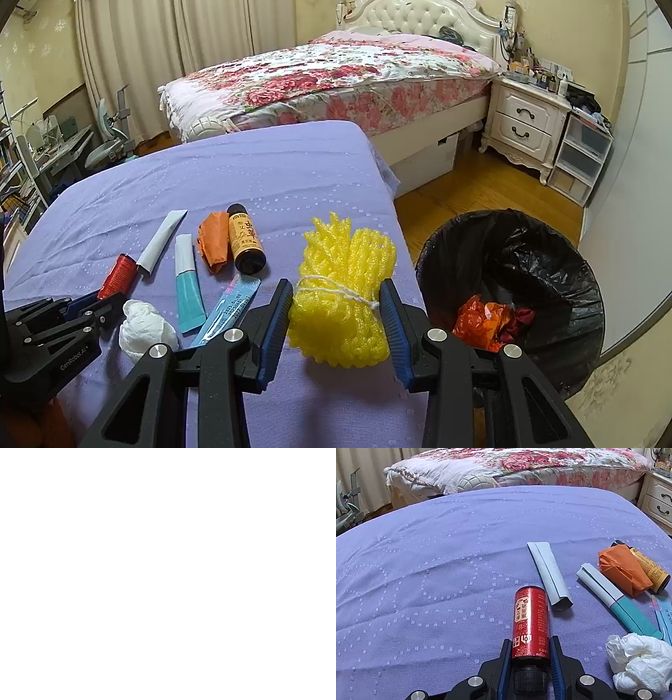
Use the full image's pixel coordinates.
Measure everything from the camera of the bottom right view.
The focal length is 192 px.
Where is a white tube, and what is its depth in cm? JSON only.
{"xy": [550, 575], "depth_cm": 15.8}
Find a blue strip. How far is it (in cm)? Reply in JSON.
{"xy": [670, 631], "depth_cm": 12.8}
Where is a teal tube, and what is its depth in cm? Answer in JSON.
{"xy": [621, 602], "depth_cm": 14.4}
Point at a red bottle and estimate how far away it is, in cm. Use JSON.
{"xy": [530, 619], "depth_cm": 11.5}
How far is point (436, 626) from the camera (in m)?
0.14
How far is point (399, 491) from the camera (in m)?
1.14
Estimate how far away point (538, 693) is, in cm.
10.0
